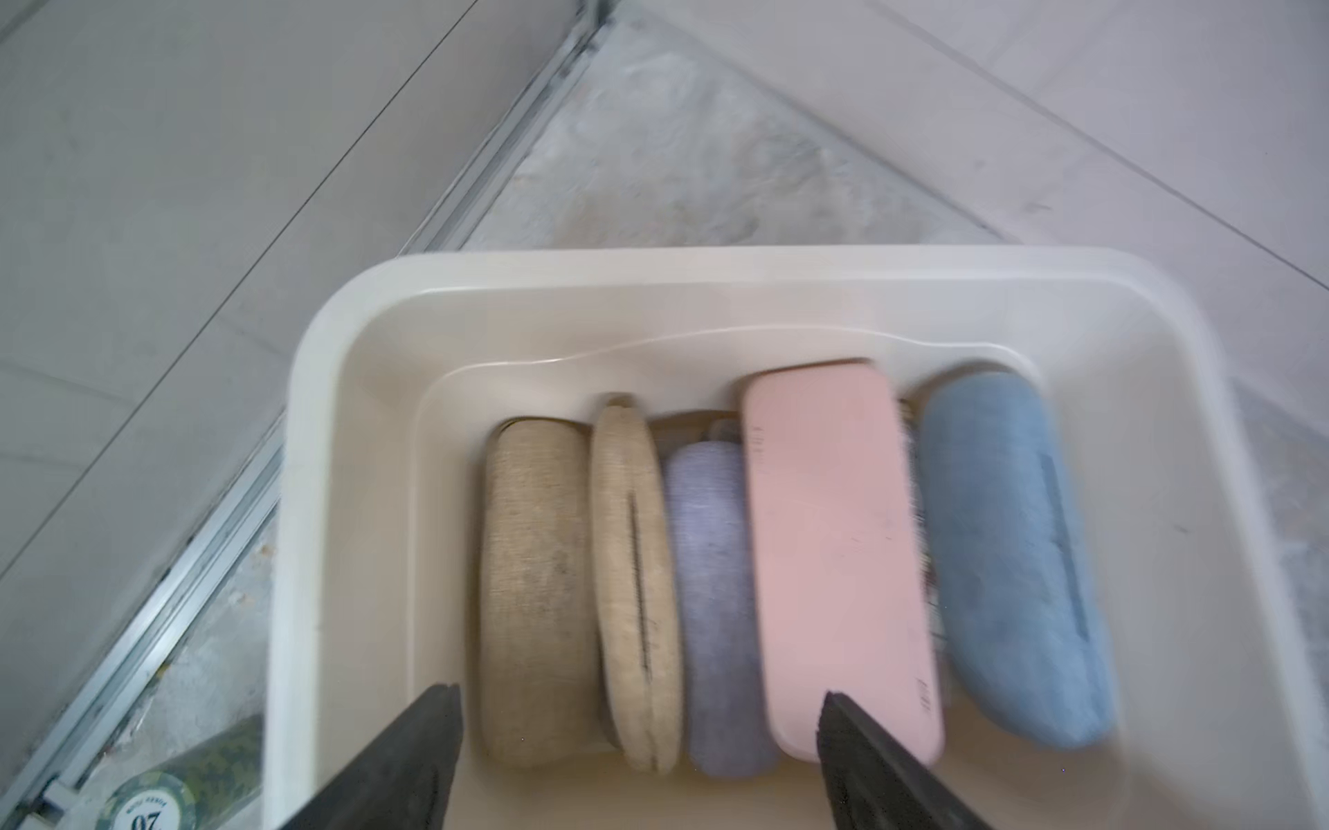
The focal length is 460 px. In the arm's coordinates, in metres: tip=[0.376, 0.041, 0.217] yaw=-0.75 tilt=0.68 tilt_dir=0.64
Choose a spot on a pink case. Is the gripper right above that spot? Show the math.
Pink case: at (842, 609)
Where the gripper would land: (607, 611)
Gap right in the image: about 0.103 m
Gap up in the image: about 0.001 m
Image right, in the arm's axes = (cos(yaw), sin(yaw)) = (cos(-0.75), sin(-0.75)) = (0.732, -0.682)
Image up, in the arm's axes = (-sin(yaw), cos(yaw)) = (0.682, 0.732)
Move = gap right * image right + gap up * image up = 0.103 * (0.732, -0.682) + 0.001 * (0.682, 0.732) = (0.076, -0.070) m
Goal = tip + move = (0.376, 0.041) + (0.076, -0.070) = (0.452, -0.029) m
Distance to move = sqrt(0.076^2 + (-0.070)^2) = 0.103 m
Lined up (within 0.02 m)? 0.103 >= 0.02, so no
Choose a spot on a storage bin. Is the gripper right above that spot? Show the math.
Storage bin: at (450, 344)
Where the gripper would land: (607, 611)
Gap right in the image: about -0.064 m
Gap up in the image: about 0.099 m
Image right, in the arm's axes = (cos(yaw), sin(yaw)) = (cos(-0.75), sin(-0.75)) = (0.732, -0.682)
Image up, in the arm's axes = (-sin(yaw), cos(yaw)) = (0.682, 0.732)
Move = gap right * image right + gap up * image up = -0.064 * (0.732, -0.682) + 0.099 * (0.682, 0.732) = (0.021, 0.116) m
Goal = tip + move = (0.376, 0.041) + (0.021, 0.116) = (0.397, 0.157) m
Distance to move = sqrt(0.021^2 + 0.116^2) = 0.118 m
Lined up (within 0.02 m)? 0.118 >= 0.02, so no
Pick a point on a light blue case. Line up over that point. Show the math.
Light blue case: at (1026, 638)
Where the gripper would land: (607, 611)
Gap right in the image: about 0.181 m
Gap up in the image: about -0.010 m
Image right, in the arm's axes = (cos(yaw), sin(yaw)) = (cos(-0.75), sin(-0.75)) = (0.732, -0.682)
Image up, in the arm's axes = (-sin(yaw), cos(yaw)) = (0.682, 0.732)
Move = gap right * image right + gap up * image up = 0.181 * (0.732, -0.682) + (-0.010) * (0.682, 0.732) = (0.126, -0.131) m
Goal = tip + move = (0.376, 0.041) + (0.126, -0.131) = (0.502, -0.090) m
Distance to move = sqrt(0.126^2 + (-0.131)^2) = 0.182 m
Already lined up (within 0.02 m)? 0.182 >= 0.02, so no
